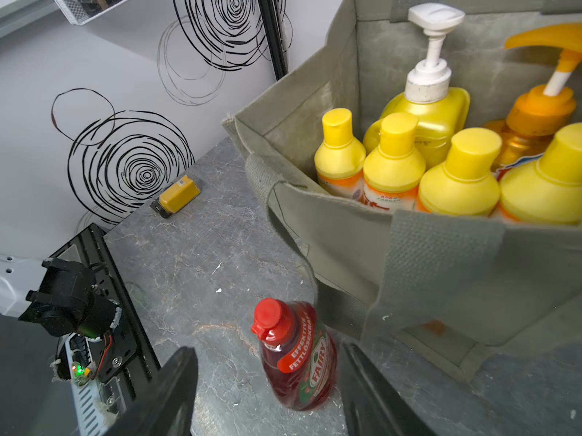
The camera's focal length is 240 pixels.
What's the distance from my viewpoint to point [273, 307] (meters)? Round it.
0.18 m
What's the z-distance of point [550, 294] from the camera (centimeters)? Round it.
14 cm
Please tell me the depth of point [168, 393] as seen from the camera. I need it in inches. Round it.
3 in
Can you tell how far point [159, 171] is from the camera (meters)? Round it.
0.68 m
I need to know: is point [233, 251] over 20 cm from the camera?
yes
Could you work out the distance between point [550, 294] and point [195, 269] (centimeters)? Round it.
46 cm
